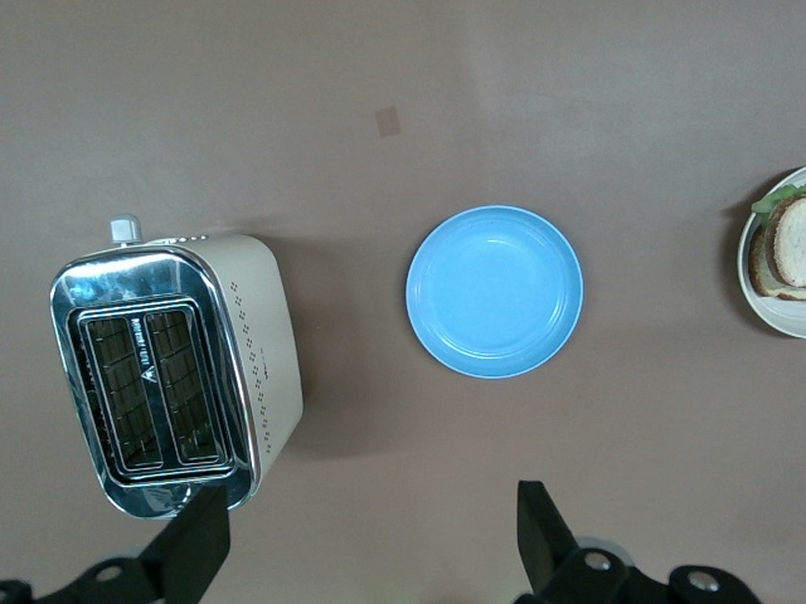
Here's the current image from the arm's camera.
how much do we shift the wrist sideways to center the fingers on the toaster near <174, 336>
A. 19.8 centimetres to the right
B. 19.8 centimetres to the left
B
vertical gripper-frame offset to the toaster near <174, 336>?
1.2 centimetres up.
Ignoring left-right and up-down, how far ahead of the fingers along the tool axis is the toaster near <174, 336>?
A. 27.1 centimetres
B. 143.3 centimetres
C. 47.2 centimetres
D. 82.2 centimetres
A
